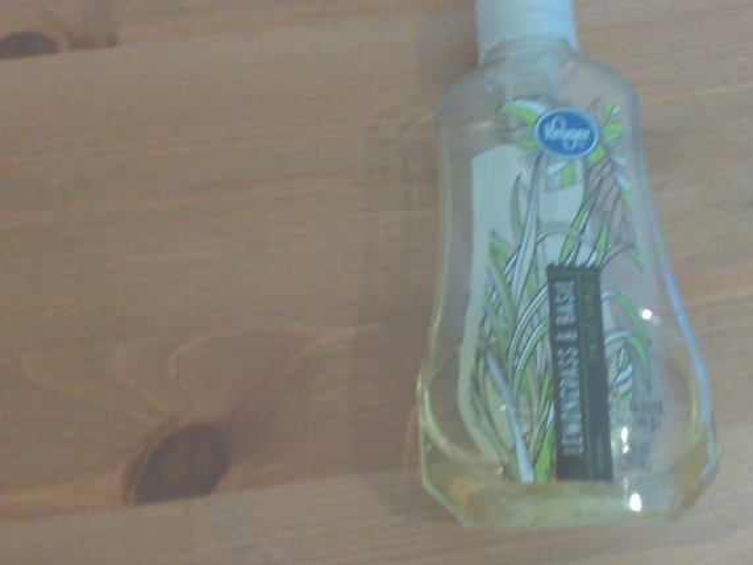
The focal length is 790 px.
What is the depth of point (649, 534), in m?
0.220
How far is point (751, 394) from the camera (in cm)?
22.8
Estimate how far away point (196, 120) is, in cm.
23.7
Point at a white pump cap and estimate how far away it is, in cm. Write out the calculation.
Position in the image: (540, 23)
Endpoints: (478, 30), (574, 21)
Size in pixels = √((574 - 478)² + (30 - 21)²) = 96 px
Physical size ≈ 2.6 cm
Distance = focal length × physical size / size in pixels = 790 × 2.6 / 96 = 21.4 cm
